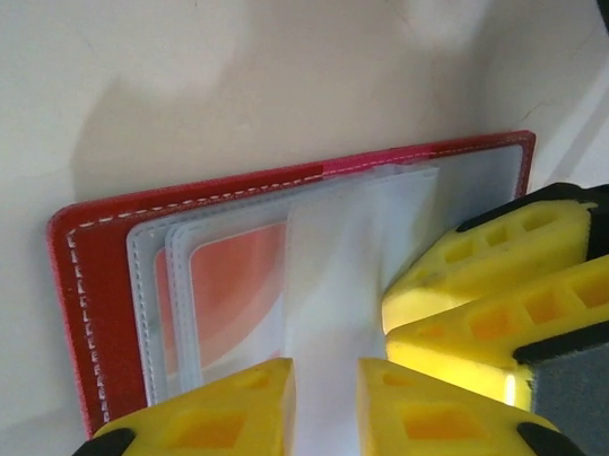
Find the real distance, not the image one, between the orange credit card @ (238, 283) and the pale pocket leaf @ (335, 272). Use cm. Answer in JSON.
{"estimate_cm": 2.9}

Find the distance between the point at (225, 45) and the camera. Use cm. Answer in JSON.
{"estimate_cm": 8.4}

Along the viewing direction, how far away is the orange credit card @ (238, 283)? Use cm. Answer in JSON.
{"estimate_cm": 9.7}

